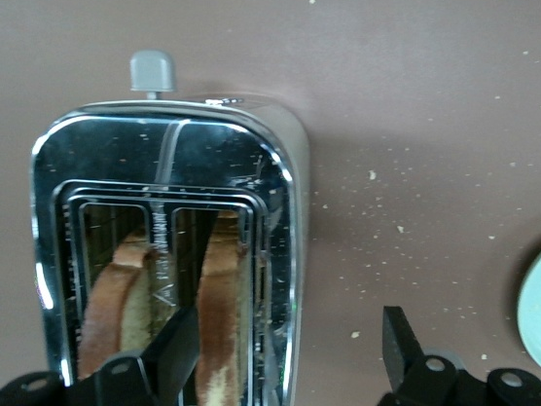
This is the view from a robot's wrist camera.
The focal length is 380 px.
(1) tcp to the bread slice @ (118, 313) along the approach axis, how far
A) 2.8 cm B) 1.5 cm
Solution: B
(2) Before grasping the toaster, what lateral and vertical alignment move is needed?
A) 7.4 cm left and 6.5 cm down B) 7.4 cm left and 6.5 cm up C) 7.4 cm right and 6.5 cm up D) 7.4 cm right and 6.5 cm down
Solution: B
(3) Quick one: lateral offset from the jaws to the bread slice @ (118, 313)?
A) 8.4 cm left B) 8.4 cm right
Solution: A
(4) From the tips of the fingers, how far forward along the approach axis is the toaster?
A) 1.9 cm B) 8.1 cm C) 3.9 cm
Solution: C
